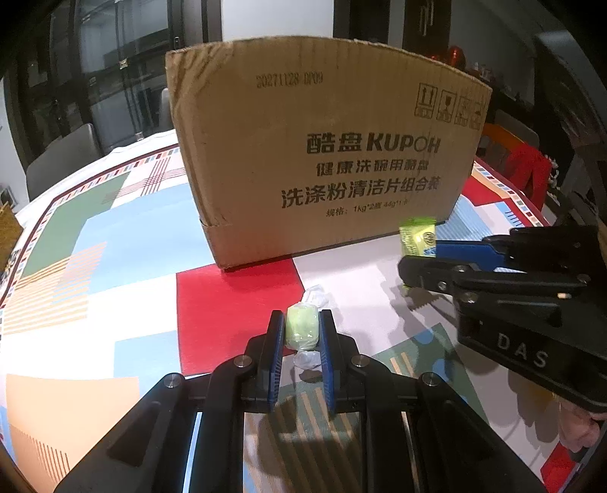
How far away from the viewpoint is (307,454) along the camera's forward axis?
0.095 meters

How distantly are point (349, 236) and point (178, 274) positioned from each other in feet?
0.472

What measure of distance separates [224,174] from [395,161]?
110mm

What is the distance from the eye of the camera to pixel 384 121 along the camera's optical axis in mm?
114

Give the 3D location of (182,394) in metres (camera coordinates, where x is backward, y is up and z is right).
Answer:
(-0.059, -0.045, -0.038)

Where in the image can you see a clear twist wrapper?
[302, 331]

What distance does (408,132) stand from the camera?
0.123 meters

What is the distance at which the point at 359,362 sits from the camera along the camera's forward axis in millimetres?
77

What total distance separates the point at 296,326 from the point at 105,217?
0.302 m

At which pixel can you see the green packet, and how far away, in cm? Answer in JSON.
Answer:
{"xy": [417, 237], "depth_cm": 13.0}

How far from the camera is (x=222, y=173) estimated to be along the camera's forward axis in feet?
0.373

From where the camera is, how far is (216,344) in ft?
0.452

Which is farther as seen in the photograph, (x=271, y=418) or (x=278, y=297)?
(x=278, y=297)

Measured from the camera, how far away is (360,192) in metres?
0.151

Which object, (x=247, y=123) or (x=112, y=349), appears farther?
(x=112, y=349)

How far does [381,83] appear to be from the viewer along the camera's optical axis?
95 mm

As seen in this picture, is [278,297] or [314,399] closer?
[314,399]

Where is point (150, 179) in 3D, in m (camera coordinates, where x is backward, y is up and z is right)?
(-0.285, 0.119, -0.228)

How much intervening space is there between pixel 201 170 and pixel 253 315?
0.098m

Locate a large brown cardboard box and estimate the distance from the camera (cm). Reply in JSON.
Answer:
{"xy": [326, 152], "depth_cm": 12.2}
